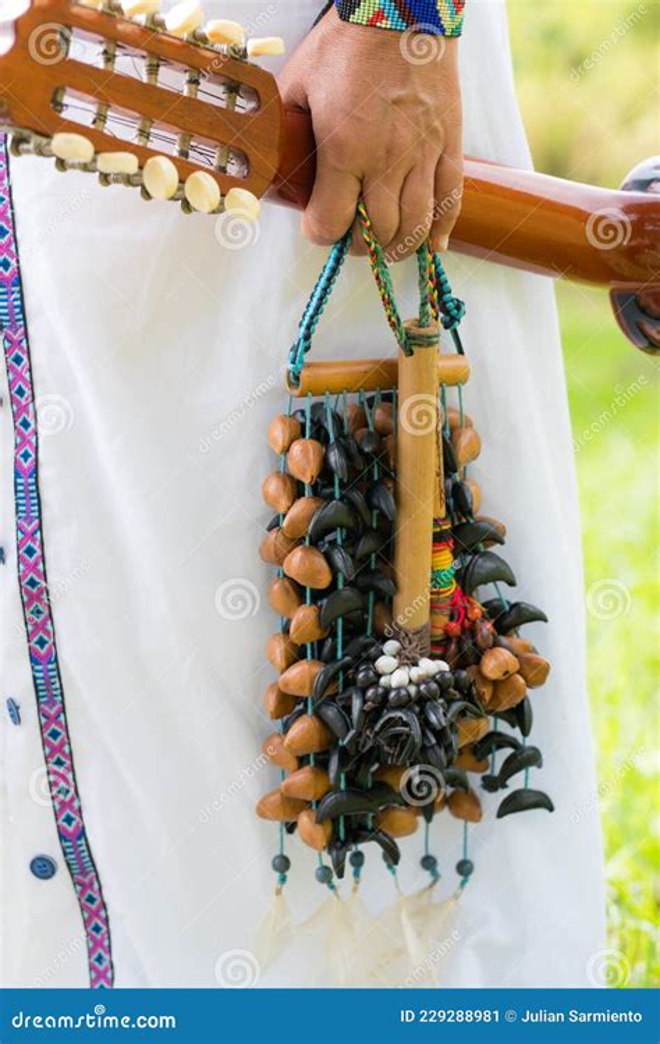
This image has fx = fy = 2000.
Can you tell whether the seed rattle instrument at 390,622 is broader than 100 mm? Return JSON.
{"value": true}

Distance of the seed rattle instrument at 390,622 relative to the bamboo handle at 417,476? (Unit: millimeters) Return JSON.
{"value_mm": 84}

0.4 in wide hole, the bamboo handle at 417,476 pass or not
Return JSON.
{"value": false}

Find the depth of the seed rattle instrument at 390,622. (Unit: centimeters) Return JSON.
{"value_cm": 110.5}

